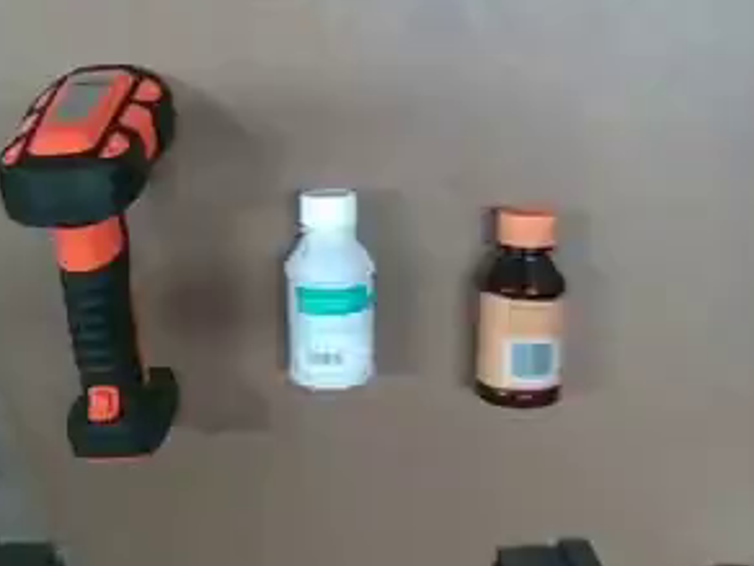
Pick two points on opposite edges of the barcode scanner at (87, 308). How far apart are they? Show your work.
True size ≈ 19.7 cm
Edges: (85, 68), (89, 456)
Size in the image = √((89 − 85)² + (456 − 68)²) = 388 px
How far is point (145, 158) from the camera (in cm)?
48.2
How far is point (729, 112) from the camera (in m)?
0.51
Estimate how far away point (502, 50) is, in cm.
51.0
